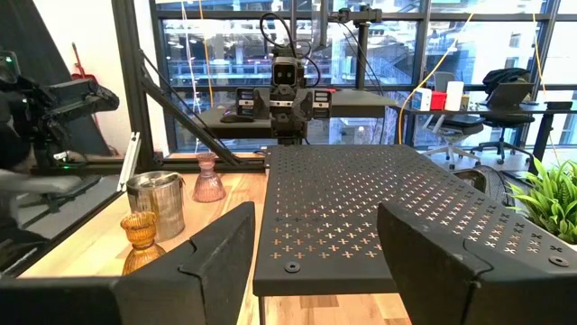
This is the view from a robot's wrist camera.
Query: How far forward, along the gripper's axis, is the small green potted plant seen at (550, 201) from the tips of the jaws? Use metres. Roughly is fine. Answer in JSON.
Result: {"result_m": 0.20}
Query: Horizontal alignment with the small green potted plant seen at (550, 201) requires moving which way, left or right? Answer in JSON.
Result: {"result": "right"}
